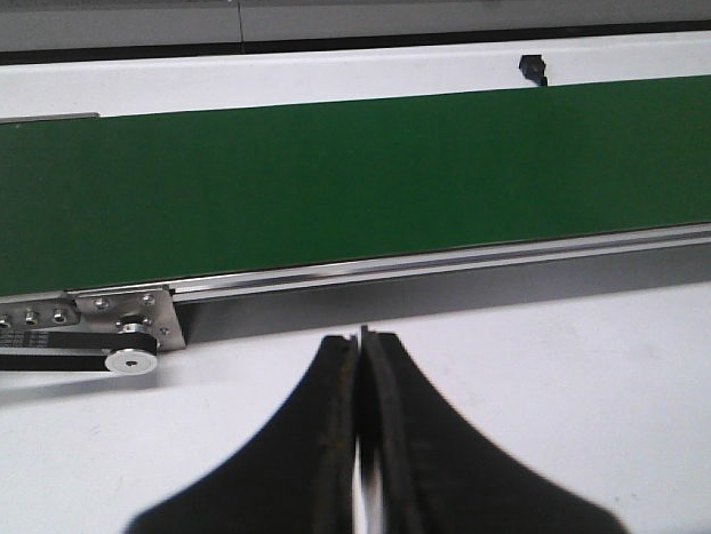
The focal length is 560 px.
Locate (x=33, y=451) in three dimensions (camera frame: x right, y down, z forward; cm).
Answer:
(-18.2, 10.4, 32.6)

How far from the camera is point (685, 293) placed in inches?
16.16

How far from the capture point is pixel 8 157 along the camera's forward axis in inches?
14.47

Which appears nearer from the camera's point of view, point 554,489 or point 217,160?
point 554,489

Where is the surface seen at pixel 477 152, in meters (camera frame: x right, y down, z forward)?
(0.085, -0.080, 0.388)

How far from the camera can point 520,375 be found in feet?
1.203

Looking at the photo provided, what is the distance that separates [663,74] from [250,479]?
65.0cm

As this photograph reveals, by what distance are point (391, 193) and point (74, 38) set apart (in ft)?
1.265

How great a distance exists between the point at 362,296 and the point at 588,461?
172 millimetres

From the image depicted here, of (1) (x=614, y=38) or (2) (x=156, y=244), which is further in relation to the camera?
(1) (x=614, y=38)

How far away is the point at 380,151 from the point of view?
0.385 metres

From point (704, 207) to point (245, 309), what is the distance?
0.310m

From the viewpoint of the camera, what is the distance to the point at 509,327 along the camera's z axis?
38.8cm

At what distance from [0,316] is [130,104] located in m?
0.272

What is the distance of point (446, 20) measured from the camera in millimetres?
581

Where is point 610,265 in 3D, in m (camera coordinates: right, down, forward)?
(0.192, -0.001, 0.424)

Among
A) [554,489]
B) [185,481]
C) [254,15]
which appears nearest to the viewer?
[554,489]

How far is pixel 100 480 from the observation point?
0.318 metres

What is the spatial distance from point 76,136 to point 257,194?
0.137 meters

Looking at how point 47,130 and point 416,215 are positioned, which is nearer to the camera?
point 416,215

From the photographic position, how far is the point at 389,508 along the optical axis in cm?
7.3

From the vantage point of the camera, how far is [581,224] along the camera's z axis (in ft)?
1.151

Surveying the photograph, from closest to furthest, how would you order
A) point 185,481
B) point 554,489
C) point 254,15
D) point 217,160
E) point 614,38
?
point 554,489 → point 185,481 → point 217,160 → point 254,15 → point 614,38
